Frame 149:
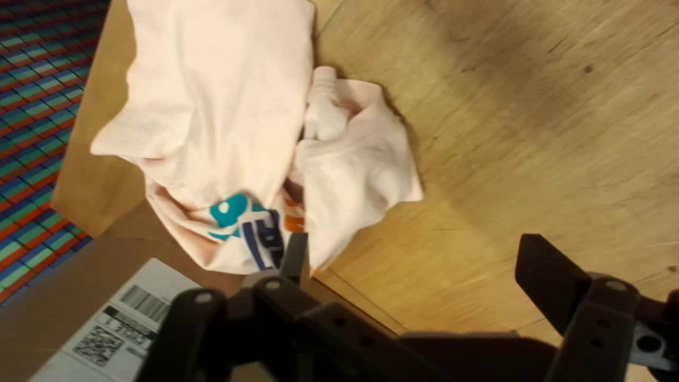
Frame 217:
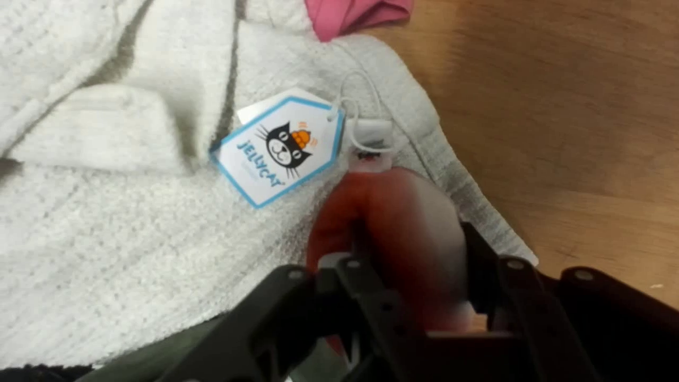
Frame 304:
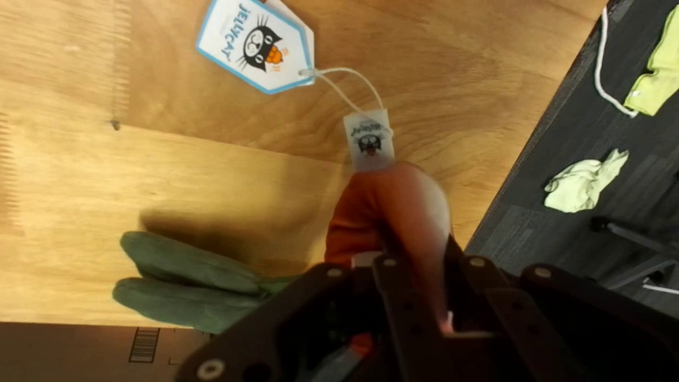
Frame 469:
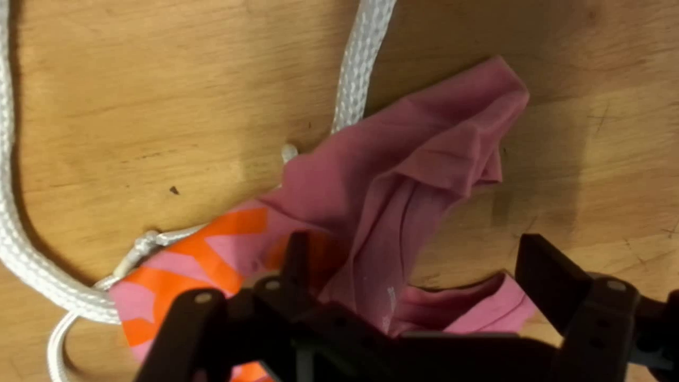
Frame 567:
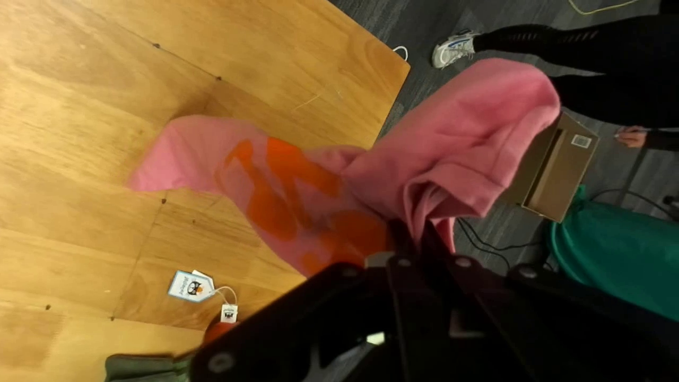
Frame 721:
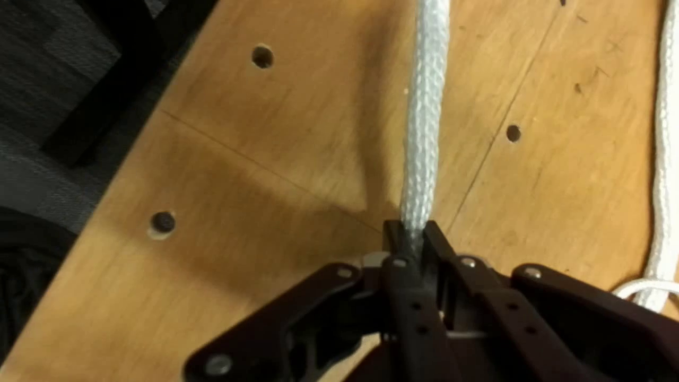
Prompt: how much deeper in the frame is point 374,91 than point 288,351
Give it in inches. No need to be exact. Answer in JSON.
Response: {"result_in": 4}

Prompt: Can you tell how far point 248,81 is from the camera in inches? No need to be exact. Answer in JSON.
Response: {"result_in": 6}

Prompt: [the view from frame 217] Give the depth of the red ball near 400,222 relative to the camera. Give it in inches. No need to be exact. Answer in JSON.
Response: {"result_in": 6}

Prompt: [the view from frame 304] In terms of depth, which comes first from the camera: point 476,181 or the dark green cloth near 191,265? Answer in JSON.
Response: {"result": "dark green cloth near 191,265"}

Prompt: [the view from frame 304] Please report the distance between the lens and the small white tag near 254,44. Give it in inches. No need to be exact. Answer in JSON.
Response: {"result_in": 7}

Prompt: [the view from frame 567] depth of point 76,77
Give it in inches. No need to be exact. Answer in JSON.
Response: {"result_in": 15}

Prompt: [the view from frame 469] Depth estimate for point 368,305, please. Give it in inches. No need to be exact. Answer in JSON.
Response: {"result_in": 6}

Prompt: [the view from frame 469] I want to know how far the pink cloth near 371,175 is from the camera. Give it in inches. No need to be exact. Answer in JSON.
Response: {"result_in": 6}

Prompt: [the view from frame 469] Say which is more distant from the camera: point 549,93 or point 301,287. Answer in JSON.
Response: {"result": "point 549,93"}

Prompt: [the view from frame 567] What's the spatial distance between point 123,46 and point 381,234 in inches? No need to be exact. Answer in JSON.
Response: {"result_in": 14}

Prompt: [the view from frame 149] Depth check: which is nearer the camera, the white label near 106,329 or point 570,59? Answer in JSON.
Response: {"result": "point 570,59"}

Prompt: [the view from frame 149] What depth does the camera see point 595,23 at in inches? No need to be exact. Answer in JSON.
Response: {"result_in": 9}

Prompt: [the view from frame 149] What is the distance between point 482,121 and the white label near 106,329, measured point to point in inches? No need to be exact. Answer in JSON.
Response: {"result_in": 12}

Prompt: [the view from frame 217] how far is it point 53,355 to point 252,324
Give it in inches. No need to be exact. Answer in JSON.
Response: {"result_in": 5}

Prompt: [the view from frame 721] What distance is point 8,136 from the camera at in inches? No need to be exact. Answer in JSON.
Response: {"result_in": 33}

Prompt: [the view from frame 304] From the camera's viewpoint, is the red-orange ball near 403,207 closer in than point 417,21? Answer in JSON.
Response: {"result": true}

